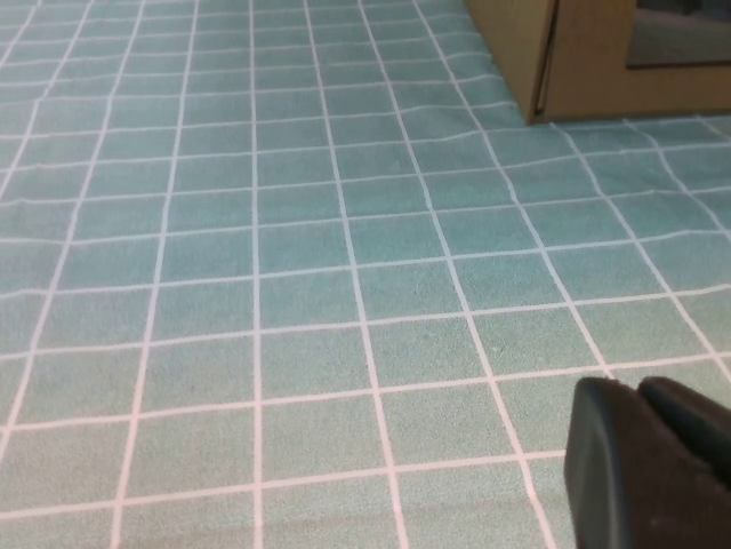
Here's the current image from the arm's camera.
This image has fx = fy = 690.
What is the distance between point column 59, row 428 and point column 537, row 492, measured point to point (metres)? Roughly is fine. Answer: roughly 0.18 metres
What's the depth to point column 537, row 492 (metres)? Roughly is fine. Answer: roughly 0.25 metres
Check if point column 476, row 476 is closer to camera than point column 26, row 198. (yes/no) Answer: yes
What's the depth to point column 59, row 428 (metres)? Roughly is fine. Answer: roughly 0.28 metres
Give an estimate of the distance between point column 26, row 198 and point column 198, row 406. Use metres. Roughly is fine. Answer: roughly 0.20 metres
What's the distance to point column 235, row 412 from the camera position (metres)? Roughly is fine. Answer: roughly 0.28 metres
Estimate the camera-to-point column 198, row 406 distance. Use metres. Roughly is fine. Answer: roughly 0.28 metres
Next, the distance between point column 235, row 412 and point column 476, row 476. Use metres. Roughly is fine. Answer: roughly 0.10 metres
